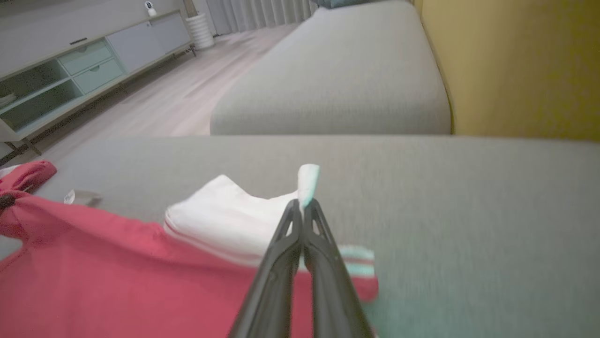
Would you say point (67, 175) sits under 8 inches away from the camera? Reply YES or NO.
NO.
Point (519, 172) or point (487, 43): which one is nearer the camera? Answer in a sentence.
Point (519, 172) is the nearer one.
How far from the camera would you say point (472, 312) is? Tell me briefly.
About 6 inches from the camera.
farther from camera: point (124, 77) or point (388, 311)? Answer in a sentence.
Point (124, 77) is farther.
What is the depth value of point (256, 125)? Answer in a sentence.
Point (256, 125) sits about 21 inches away.
